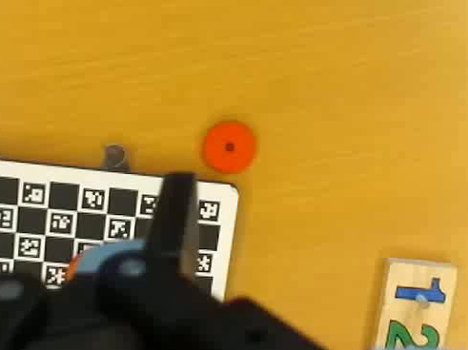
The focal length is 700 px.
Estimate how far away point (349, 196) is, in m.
0.520
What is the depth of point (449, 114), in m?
0.518
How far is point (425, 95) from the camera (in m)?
0.514
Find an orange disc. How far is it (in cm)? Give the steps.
Pixel: (229, 146)
Edge pixels: (202, 147), (255, 147)
Apparent span = 255 - 202 = 53 px
Real span ≈ 3.8 cm
Distance = focal length × real span / apparent span = 700 × 3.8 / 53 = 50.2 cm
